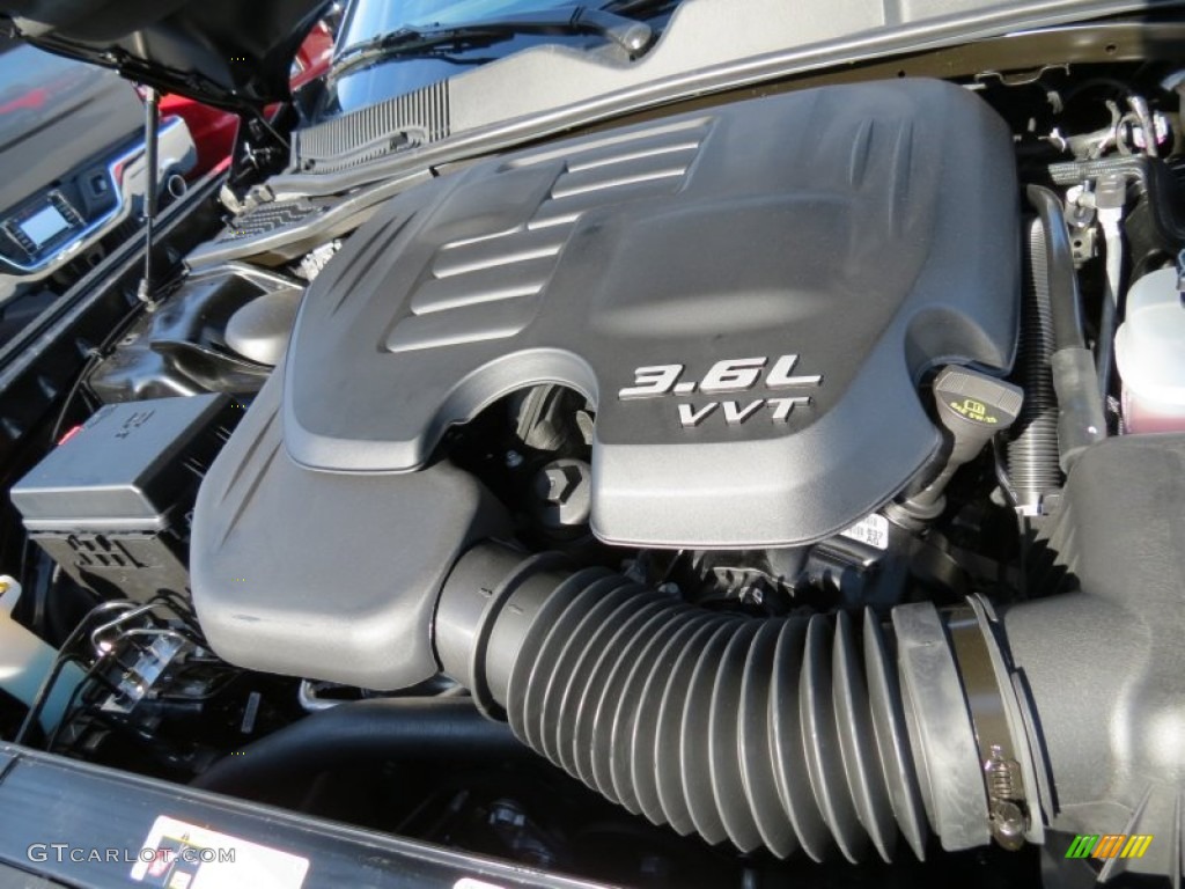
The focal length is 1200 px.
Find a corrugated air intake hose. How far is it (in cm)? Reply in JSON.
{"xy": [743, 710], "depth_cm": 67.0}
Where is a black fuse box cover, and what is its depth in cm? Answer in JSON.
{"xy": [126, 465], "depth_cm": 100.0}
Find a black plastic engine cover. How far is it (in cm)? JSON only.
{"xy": [686, 288], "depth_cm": 74.7}
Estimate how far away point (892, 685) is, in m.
0.64
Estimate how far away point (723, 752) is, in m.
0.67
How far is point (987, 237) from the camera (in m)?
0.74
